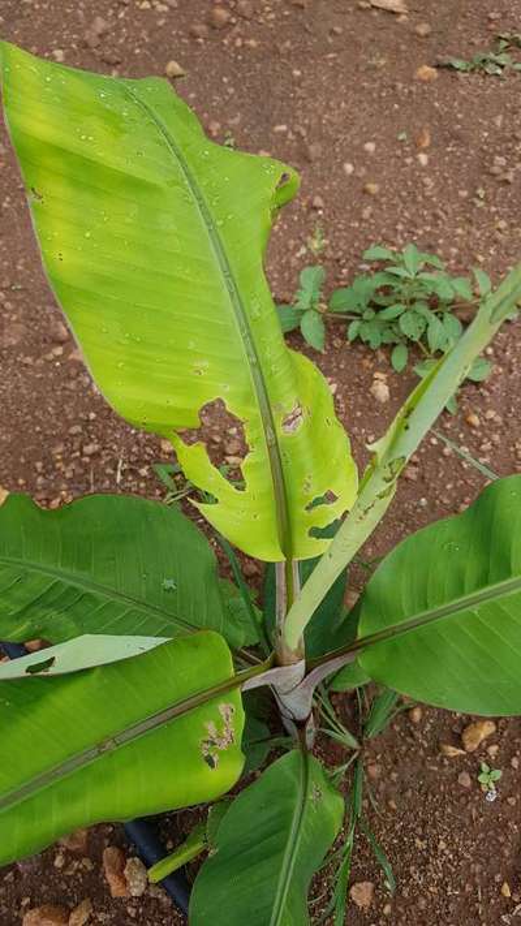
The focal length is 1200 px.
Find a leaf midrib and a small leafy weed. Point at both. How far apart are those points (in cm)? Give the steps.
Leaf midrib: at (242, 331), depth ≈ 60.3 cm
Small leafy weed: at (392, 309), depth ≈ 88.2 cm
Gap in the image plane ≈ 11.5 cm
Depth gap = 88.2 − 60.3 = 27.9 cm
Straight-line distance = √(gap in the image plane² + depth gap²) = √(11.5² + 27.9²) = 30.2 cm
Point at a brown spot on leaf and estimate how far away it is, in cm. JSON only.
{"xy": [218, 736], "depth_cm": 56.6}
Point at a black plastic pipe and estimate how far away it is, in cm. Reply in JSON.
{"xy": [154, 856], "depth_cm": 69.4}
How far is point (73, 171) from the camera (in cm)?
58.3
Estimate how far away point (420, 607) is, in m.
0.62
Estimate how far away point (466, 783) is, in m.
0.75
